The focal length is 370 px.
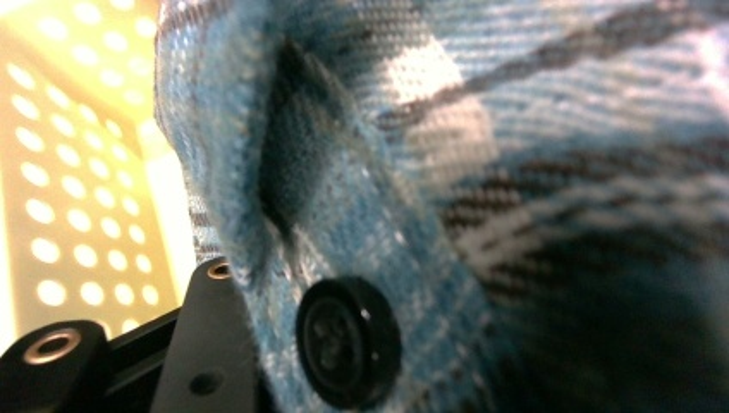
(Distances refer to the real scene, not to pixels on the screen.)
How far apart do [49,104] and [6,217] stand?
0.063m

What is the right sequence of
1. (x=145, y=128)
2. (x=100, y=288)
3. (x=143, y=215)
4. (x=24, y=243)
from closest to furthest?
1. (x=24, y=243)
2. (x=100, y=288)
3. (x=143, y=215)
4. (x=145, y=128)

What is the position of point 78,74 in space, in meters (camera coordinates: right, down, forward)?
(-0.132, -0.061, 0.171)

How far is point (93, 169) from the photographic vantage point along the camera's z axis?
16.4 cm

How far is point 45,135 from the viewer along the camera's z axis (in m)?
0.146

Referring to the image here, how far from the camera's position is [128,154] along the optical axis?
0.193m

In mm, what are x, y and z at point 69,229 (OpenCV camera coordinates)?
(-110, 9, 138)

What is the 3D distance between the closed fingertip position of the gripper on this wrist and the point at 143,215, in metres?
0.137

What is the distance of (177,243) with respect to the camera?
0.617 feet

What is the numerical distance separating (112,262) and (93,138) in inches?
2.47

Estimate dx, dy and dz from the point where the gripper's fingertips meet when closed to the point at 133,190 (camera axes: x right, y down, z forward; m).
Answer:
(-0.124, -0.016, 0.070)

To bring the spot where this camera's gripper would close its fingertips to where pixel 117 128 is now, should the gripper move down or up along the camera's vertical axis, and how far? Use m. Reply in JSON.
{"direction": "up", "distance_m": 0.049}

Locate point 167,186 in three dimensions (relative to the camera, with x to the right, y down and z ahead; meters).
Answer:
(-0.107, -0.011, 0.201)

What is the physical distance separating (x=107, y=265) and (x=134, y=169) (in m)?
0.065

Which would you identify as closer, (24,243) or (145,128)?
(24,243)

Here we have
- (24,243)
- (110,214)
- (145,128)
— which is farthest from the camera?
(145,128)

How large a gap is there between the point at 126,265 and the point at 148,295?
0.016 meters

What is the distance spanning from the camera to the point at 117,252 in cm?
15.6

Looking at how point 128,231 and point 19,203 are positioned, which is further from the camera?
point 128,231

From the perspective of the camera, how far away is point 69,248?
134 millimetres

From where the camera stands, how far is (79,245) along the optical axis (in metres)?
0.139

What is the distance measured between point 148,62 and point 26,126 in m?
0.062

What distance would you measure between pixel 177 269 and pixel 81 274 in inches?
2.01

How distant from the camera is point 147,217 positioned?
185 millimetres

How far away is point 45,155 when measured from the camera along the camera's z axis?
14.2cm

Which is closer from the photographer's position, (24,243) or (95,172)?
(24,243)
